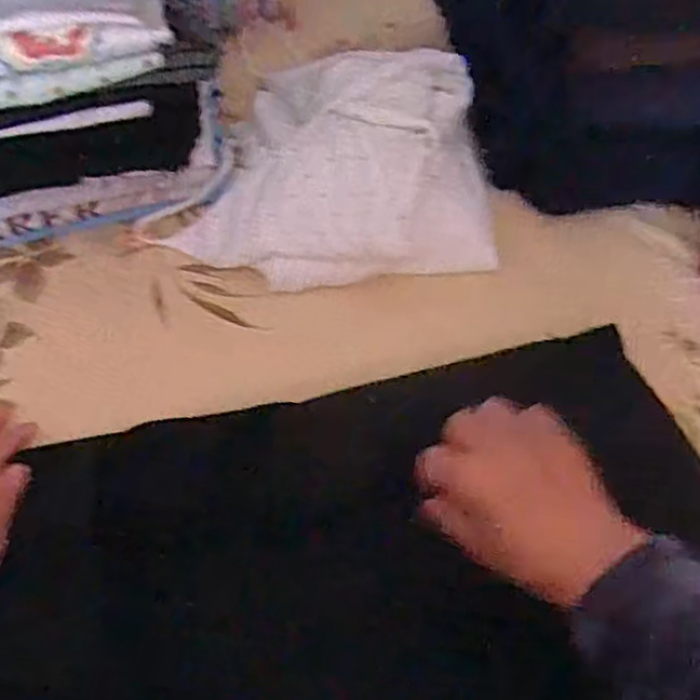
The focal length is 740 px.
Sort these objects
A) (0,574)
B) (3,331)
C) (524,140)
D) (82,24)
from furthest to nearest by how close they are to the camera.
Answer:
(524,140), (3,331), (82,24), (0,574)

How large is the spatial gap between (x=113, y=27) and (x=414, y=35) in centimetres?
41.1

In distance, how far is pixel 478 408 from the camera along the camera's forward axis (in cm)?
44.0

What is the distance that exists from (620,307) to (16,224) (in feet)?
1.514

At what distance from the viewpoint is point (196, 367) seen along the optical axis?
1.707 feet

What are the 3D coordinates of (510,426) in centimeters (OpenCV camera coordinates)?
(9.3, 4.4, 42.9)

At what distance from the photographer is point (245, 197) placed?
0.563 m

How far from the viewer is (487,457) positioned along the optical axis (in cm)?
41.5

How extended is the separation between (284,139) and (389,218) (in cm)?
10.8

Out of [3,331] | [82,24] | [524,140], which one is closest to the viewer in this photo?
[82,24]

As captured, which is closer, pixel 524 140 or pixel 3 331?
pixel 3 331

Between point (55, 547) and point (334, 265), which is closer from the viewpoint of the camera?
point (55, 547)

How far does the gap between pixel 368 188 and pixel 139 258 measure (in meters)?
0.192

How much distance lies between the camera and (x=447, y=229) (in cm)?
54.6

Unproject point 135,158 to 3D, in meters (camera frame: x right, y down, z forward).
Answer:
(-0.159, -0.142, 0.549)

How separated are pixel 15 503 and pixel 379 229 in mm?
296

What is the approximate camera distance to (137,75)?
1.649ft

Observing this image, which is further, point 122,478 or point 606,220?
point 606,220

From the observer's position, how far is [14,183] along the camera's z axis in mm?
546

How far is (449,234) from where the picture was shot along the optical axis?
54.7 cm

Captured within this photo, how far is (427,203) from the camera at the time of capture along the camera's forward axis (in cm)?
54.1

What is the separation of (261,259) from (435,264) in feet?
0.422

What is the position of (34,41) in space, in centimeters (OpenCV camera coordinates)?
(-20.1, -19.6, 47.1)
